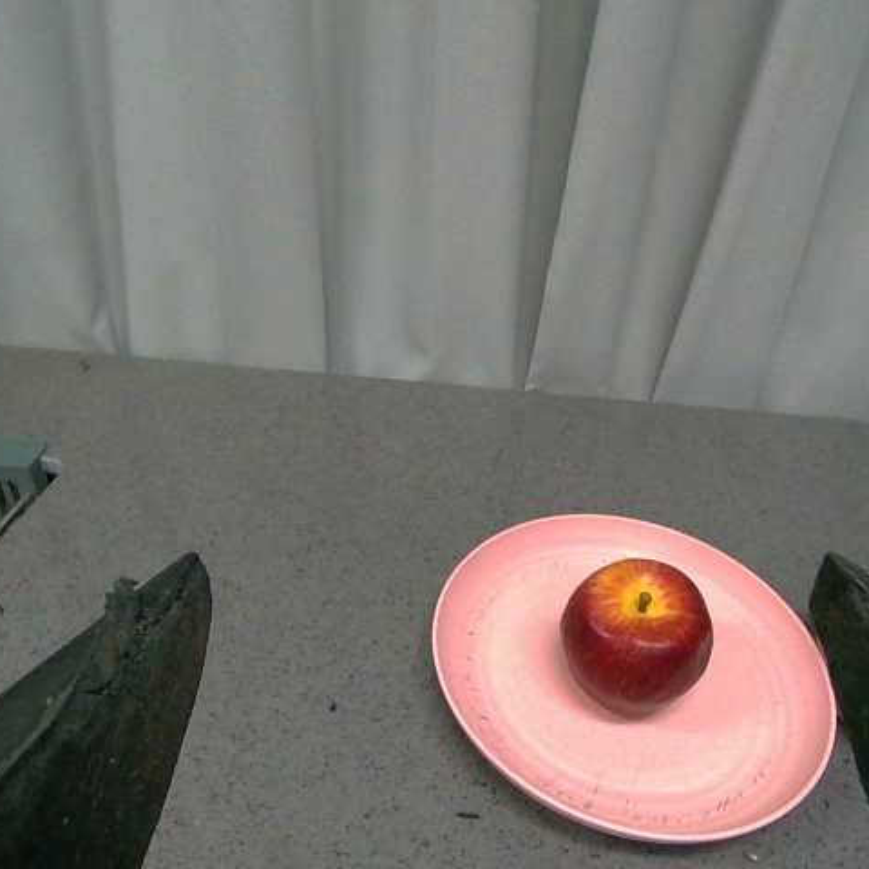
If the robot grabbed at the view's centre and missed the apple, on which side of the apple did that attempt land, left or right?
left

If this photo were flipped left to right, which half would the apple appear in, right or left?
left

